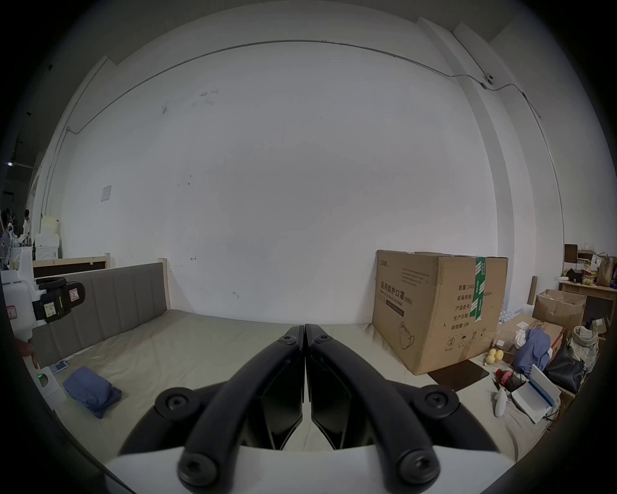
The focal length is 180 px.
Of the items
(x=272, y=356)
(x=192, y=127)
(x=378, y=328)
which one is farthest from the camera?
(x=192, y=127)

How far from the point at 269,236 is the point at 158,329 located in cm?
88.7

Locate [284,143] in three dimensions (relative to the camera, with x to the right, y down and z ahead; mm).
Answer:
(-164, -702, 1100)

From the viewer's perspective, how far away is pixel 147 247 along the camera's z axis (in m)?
1.078

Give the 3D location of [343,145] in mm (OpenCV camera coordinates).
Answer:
(236, -697, 1110)

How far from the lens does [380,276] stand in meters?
1.055

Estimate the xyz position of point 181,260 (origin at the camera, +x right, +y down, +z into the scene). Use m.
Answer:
(-0.902, 0.091, 1.092)

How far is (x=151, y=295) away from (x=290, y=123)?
1507mm

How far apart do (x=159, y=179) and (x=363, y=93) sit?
178.0 cm

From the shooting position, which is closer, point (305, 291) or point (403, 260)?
point (403, 260)

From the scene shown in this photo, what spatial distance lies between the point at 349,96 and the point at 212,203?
4.342 ft

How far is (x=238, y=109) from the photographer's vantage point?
42.52 inches

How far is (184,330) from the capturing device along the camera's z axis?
813 millimetres

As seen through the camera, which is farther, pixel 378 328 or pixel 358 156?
pixel 358 156

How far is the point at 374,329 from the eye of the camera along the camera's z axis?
3.343ft

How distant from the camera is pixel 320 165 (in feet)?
3.638

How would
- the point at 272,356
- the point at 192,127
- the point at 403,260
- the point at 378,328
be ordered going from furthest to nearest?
the point at 192,127 > the point at 378,328 > the point at 403,260 > the point at 272,356

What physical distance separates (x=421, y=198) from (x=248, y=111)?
1440mm

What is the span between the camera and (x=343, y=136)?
1.109 m

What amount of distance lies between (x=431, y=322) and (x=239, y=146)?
1.456 meters

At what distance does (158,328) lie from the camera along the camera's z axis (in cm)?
74.7

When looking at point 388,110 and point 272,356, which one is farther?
point 388,110

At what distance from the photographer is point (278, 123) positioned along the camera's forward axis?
1.095 meters
